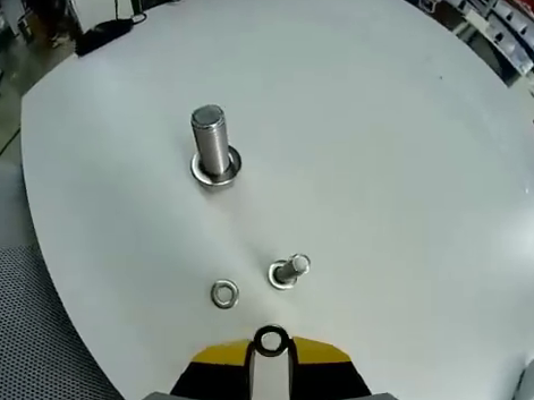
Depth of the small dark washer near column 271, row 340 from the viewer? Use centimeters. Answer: around 12.6 centimeters
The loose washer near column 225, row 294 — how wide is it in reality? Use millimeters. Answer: around 20 millimeters
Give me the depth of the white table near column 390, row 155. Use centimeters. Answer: around 20.3 centimeters
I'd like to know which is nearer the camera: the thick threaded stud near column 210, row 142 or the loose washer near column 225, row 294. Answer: the thick threaded stud
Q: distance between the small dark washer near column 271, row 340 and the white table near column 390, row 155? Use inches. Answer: around 7.8 inches
